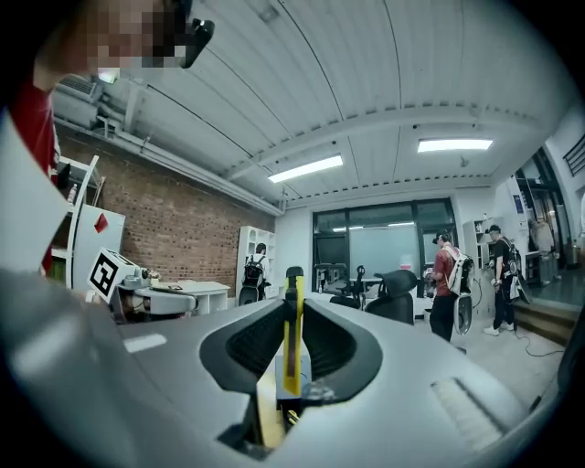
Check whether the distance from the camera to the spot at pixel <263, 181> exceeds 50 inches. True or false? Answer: true
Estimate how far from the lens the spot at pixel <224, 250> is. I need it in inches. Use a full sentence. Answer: Relative to the camera, the spot at pixel <224, 250> sits at a depth of 102.7 inches.
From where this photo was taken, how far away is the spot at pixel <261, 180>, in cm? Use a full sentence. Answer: In this image, the depth of the spot at pixel <261, 180> is roughly 286.3 centimeters.
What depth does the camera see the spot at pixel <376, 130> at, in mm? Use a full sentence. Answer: The spot at pixel <376, 130> appears at a camera distance of 1432 millimeters.
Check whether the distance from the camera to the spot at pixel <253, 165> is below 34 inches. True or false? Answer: false
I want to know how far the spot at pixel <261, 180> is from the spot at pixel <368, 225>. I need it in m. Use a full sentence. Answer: From the spot at pixel <261, 180> to the spot at pixel <368, 225> it is 2.734 meters.
